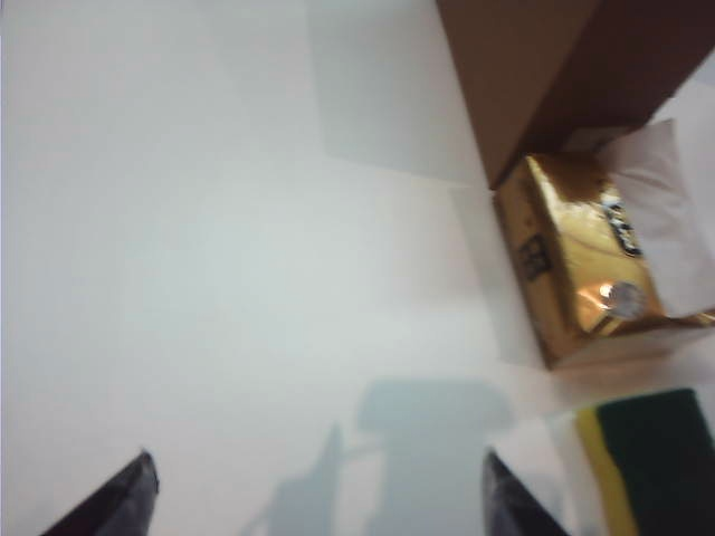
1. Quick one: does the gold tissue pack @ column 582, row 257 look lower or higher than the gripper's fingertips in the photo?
higher
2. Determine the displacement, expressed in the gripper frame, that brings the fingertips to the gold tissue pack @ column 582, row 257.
right 13.6 centimetres, down 6.2 centimetres and forward 20.7 centimetres
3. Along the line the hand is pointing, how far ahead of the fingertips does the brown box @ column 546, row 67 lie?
approximately 25.3 centimetres
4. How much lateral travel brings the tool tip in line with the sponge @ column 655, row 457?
right 17.2 centimetres
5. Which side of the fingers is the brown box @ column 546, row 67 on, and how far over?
right 11.1 centimetres
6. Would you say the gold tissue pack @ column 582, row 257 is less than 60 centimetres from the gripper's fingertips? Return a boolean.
true
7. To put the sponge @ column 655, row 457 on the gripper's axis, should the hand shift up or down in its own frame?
down
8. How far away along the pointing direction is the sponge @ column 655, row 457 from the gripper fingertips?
approximately 13.8 centimetres
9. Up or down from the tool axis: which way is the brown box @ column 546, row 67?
up
